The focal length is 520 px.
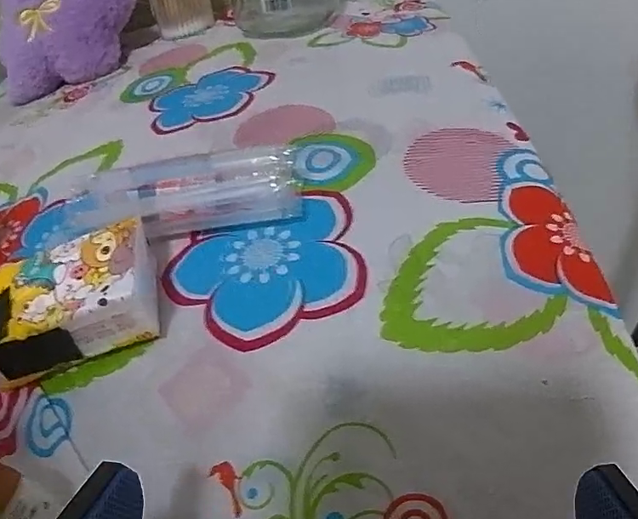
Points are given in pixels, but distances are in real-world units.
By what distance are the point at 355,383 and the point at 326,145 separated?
14.0 centimetres

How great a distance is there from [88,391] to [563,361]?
159mm

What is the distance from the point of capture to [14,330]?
0.161 metres

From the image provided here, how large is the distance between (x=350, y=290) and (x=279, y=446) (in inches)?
2.48

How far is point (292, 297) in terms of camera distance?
0.608 feet

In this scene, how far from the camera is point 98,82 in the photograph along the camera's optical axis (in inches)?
15.91

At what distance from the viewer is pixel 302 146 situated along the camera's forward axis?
0.854 ft

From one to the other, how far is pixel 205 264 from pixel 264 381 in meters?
0.065

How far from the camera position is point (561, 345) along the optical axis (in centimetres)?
15.3

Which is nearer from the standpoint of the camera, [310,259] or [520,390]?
[520,390]

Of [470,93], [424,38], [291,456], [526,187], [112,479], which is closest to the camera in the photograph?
[112,479]

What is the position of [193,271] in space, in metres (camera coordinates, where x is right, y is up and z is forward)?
(-0.050, -0.004, 0.203)

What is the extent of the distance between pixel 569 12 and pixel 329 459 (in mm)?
567

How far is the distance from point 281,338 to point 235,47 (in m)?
0.305

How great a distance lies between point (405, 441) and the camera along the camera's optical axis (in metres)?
0.138

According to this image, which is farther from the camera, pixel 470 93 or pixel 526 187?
pixel 470 93

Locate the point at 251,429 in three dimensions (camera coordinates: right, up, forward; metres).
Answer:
(-0.020, -0.050, 0.149)

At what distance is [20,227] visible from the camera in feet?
0.840

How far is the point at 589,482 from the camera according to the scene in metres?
0.093

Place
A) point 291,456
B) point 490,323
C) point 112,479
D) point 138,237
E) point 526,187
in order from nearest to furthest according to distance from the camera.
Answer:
point 112,479
point 291,456
point 490,323
point 138,237
point 526,187

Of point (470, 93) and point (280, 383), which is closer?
point (280, 383)

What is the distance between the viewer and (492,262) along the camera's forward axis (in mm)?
184

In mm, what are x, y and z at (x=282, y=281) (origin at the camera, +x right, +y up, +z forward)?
(-13, -8, 193)
